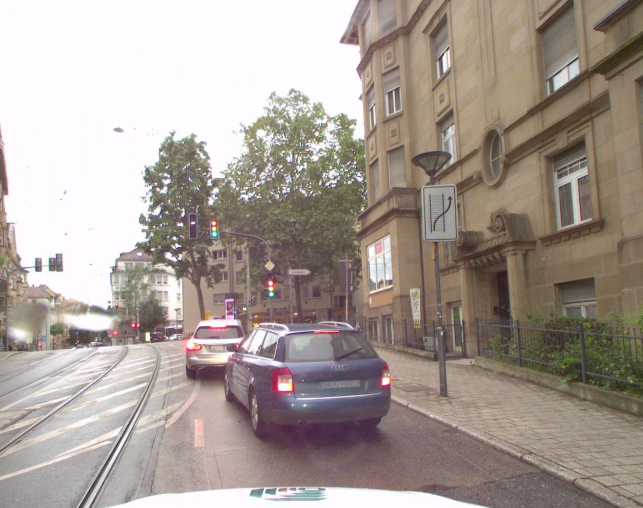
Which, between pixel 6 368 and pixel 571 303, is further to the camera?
pixel 6 368

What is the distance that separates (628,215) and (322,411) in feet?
23.3

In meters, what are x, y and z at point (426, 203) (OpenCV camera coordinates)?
(1.86, -0.86, 8.77)

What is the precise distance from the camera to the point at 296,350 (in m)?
5.82

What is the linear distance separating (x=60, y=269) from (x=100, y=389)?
2524cm

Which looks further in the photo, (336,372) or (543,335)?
(543,335)

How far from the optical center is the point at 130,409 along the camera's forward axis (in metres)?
7.23

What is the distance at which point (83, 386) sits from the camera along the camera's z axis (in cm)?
1016

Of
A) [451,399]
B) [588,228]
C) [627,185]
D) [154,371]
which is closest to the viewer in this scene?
[451,399]

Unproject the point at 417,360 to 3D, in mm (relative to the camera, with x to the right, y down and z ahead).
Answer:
(2810, 3172, 13928)

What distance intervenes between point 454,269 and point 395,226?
130 inches

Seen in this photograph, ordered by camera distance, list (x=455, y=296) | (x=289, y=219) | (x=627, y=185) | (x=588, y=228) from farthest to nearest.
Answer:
1. (x=289, y=219)
2. (x=455, y=296)
3. (x=588, y=228)
4. (x=627, y=185)

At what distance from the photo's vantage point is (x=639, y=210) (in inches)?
349

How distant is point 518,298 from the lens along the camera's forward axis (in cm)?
1242

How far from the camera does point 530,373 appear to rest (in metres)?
9.26

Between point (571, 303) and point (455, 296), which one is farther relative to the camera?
point (455, 296)

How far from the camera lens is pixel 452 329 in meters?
16.6

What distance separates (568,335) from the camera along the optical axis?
9.37 m

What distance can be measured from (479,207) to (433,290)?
3.82 meters

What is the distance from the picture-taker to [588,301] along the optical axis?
1124 cm

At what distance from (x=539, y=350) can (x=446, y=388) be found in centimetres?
249

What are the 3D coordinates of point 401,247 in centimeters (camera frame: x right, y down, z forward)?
(303, -17, 1858)

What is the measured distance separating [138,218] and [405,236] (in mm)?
43705
